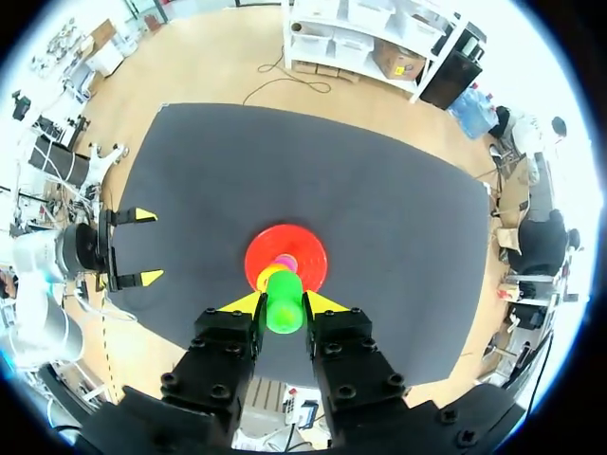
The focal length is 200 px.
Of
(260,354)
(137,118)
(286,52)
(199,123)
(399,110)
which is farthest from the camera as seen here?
(137,118)

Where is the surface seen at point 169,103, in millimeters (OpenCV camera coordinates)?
(-400, -386, 482)

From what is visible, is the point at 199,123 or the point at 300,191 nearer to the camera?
the point at 300,191

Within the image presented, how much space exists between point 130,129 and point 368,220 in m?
2.127

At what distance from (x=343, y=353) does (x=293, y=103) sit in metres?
1.499

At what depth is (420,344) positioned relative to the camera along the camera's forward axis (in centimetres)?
37.9

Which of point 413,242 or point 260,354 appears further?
point 413,242

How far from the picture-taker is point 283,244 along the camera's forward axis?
0.401m

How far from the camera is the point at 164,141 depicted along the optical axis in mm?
463

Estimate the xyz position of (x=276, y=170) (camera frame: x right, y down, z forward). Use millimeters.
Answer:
(-34, -116, 445)

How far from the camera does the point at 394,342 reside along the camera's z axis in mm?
385

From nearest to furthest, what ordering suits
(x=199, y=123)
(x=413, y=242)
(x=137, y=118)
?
(x=413, y=242) → (x=199, y=123) → (x=137, y=118)

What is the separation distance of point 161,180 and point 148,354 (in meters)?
1.603

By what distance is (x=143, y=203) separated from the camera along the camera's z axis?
44.0 cm

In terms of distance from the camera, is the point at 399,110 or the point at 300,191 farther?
the point at 399,110

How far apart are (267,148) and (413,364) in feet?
2.283

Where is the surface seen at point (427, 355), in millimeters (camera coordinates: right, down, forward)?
(383, 381, 371)

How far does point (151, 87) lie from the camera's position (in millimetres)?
1377

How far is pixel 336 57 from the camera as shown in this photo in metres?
1.093

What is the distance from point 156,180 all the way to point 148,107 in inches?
65.89

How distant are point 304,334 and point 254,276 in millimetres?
174

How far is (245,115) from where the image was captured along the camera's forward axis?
1.534 ft

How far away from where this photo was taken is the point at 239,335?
0.241 feet
